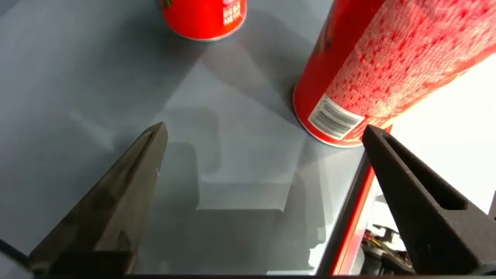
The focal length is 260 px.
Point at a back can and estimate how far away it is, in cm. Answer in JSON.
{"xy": [203, 18], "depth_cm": 17.5}
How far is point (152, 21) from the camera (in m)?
0.202
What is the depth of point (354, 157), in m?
0.173
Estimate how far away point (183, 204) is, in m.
0.157
